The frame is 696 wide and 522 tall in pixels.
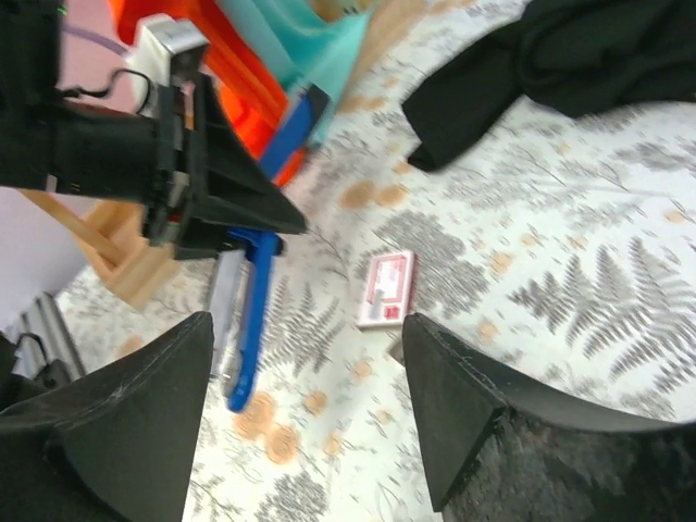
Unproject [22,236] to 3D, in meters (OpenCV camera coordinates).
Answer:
(-0.485, -0.037, 0.659)

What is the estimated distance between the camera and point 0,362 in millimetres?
411

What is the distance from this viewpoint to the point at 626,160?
0.36 meters

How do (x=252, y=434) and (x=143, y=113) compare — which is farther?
(x=252, y=434)

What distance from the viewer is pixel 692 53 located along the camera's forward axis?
34.6 cm

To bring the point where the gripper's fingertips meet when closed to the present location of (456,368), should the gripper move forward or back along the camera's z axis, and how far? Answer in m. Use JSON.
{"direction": "back", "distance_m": 0.050}

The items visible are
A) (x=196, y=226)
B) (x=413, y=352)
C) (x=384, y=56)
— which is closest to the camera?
(x=413, y=352)

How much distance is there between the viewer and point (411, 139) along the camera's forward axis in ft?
1.65

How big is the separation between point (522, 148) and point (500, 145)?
2.1 centimetres

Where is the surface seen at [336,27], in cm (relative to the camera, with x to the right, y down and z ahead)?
(-1.8, -34.4, 69.6)

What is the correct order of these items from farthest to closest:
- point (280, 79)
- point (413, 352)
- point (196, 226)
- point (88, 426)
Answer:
1. point (280, 79)
2. point (196, 226)
3. point (413, 352)
4. point (88, 426)

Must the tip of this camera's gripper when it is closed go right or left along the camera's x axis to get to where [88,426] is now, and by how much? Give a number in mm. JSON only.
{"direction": "left", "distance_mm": 24}

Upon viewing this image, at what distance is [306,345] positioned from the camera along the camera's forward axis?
393 millimetres

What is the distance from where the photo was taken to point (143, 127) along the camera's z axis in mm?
270

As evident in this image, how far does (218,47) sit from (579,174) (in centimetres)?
35.5

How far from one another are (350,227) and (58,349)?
41.6cm

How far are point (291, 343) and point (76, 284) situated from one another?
0.45m

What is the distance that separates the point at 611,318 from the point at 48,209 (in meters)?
0.58

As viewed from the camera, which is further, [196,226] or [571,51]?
[571,51]

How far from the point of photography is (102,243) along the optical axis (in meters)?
0.59

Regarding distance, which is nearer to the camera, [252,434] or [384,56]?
[252,434]

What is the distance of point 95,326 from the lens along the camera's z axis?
567 millimetres

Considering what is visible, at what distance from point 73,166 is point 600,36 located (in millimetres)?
380

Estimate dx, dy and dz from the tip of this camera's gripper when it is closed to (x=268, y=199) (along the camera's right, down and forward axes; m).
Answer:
(-0.039, -0.059, 0.152)

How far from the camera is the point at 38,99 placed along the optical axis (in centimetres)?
22.8

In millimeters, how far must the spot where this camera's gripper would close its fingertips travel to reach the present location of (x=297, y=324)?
268

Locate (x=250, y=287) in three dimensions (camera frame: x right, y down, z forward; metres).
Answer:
(-0.060, 0.016, 0.283)
